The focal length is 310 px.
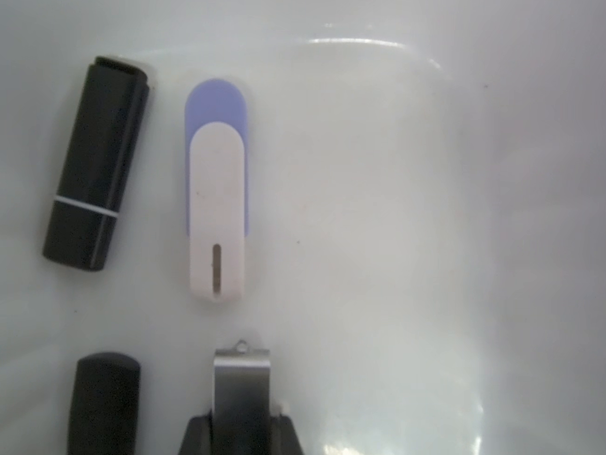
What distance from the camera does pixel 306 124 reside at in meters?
0.101

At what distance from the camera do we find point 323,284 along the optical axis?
4.01 inches

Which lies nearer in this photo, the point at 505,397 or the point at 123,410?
the point at 123,410

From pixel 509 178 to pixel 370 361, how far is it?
0.065 m

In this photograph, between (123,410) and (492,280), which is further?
(492,280)

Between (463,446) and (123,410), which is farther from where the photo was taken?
(463,446)

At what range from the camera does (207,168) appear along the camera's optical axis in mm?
87

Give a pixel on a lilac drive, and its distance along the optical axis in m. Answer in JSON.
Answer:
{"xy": [217, 192], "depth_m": 0.088}

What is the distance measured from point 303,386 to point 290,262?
0.037m

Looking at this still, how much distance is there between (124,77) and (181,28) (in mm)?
24

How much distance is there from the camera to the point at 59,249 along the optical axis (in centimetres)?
7.8

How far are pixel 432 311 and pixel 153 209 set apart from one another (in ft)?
0.306

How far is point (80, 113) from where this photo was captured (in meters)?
0.079

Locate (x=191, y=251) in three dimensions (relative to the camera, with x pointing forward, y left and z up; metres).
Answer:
(0.086, 0.033, -0.007)

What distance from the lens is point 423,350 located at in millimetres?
108

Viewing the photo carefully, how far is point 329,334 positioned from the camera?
102 millimetres

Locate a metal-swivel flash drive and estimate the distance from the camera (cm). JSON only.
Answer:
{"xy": [242, 377], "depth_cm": 8.6}

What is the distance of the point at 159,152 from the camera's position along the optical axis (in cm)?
9.2

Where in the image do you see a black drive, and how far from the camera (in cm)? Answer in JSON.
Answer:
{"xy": [95, 163], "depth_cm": 8.0}

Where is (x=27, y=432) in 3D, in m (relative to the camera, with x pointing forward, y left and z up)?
(0.081, 0.084, -0.059)
